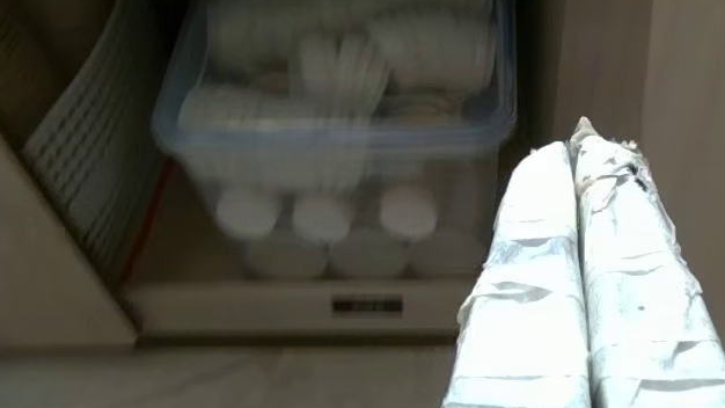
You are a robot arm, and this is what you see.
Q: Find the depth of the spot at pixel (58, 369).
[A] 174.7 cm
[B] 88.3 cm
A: B
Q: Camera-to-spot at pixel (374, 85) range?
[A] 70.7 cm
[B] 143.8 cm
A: A
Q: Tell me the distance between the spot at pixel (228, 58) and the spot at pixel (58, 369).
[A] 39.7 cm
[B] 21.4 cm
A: A
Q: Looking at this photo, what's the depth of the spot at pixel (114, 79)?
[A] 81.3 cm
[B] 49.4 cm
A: A
